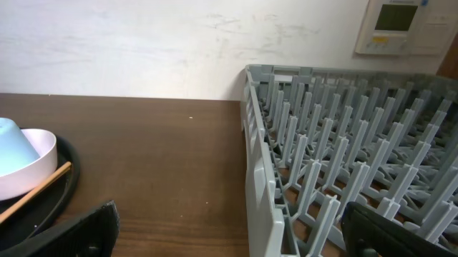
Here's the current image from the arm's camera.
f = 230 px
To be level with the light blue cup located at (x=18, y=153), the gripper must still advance 18.9 cm.
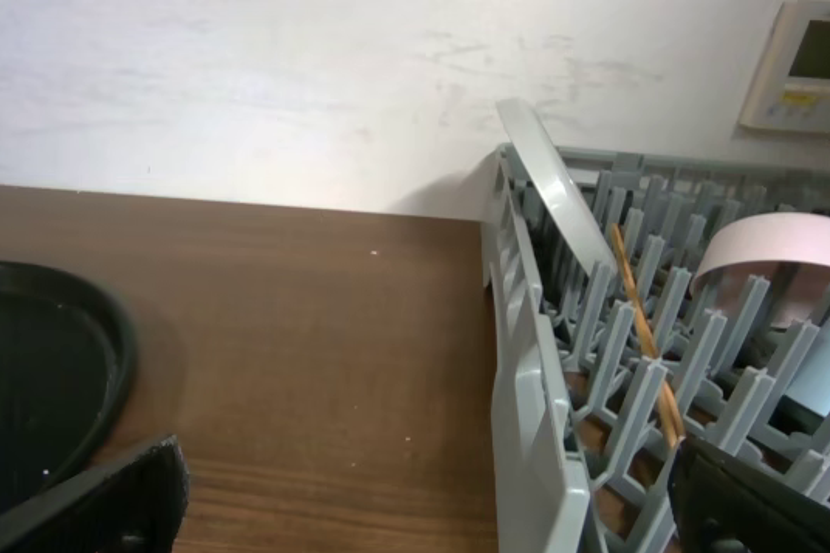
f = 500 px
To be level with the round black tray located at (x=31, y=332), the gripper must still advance 25.4 cm.
